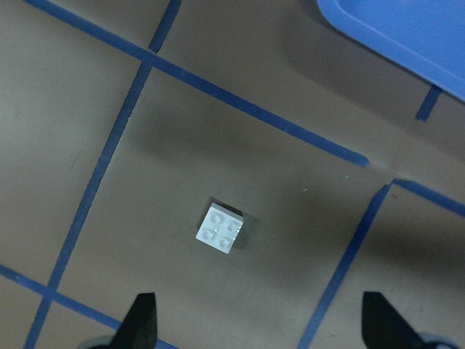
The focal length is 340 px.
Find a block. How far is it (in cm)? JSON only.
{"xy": [221, 225], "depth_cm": 29.1}
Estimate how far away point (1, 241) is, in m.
0.317
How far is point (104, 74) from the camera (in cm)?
29.9
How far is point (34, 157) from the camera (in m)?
0.308
